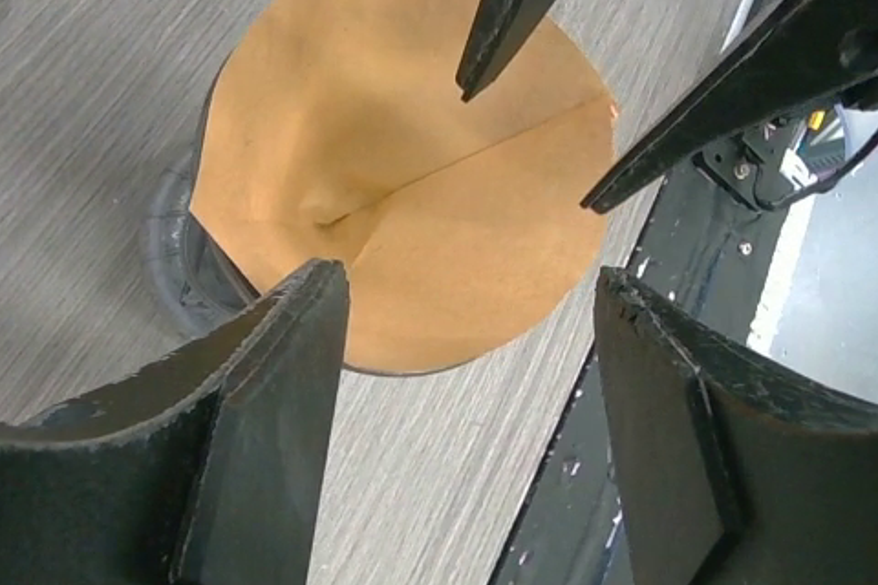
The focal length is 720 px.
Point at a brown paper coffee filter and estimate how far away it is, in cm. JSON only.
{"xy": [346, 150], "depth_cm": 22.2}
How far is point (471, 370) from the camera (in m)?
0.380
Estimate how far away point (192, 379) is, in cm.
8.5
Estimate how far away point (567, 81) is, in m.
0.204
